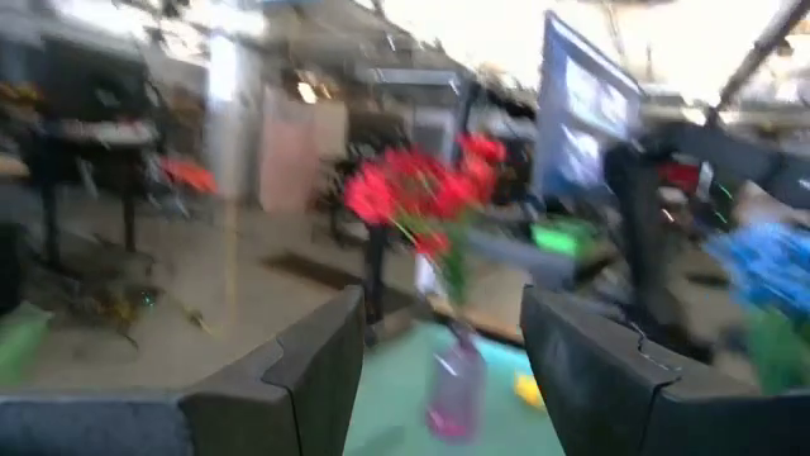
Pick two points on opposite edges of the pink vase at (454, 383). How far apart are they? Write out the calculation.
Real span ≈ 5.8 cm
Opposite edges: (434, 380), (483, 388)
Span in pixels = √((483 - 434)² + (388 - 380)²) = 50 px
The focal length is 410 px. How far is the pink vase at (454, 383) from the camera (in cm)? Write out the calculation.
Distance = focal length · real span / span in pixels = 410 · 5.8 / 50 = 47.6 cm
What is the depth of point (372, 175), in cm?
39.8
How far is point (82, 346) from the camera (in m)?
2.021
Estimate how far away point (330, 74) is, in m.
4.667
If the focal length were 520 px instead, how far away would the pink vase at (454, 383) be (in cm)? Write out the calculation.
Distance = focal length · real span / span in pixels = 520 · 5.8 / 50 = 60.3 cm
